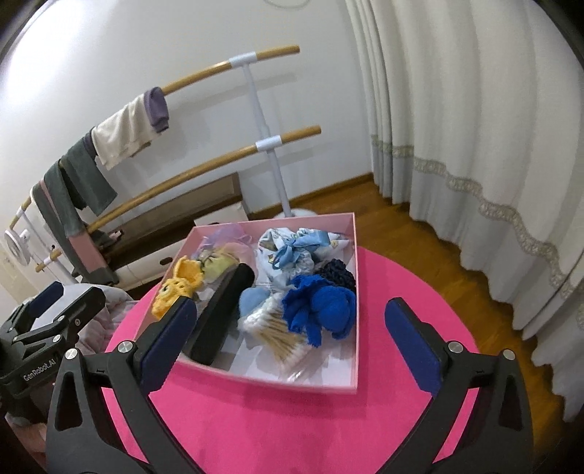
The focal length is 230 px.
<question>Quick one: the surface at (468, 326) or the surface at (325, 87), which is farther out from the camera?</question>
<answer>surface at (325, 87)</answer>
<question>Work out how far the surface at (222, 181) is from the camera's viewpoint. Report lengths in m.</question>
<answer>1.43</answer>
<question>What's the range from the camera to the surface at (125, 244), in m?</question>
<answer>1.22</answer>
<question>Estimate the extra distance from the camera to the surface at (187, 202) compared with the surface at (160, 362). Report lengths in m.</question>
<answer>1.28</answer>
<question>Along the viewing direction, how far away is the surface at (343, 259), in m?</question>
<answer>0.33</answer>
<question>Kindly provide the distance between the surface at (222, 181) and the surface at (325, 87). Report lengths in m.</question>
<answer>0.99</answer>
